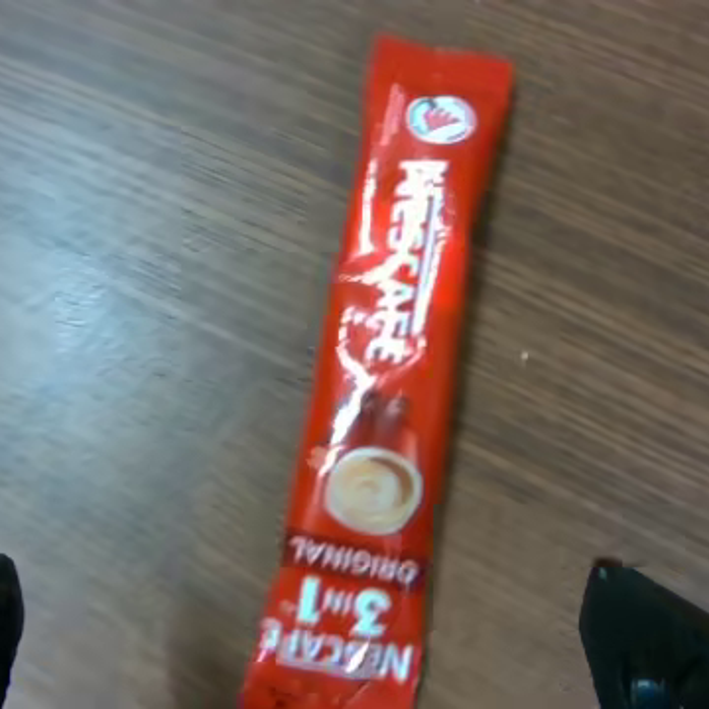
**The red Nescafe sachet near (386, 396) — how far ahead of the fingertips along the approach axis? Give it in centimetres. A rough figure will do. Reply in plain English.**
To be level with the red Nescafe sachet near (386, 396), the gripper must still advance 5 centimetres.

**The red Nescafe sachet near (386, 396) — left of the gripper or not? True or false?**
False

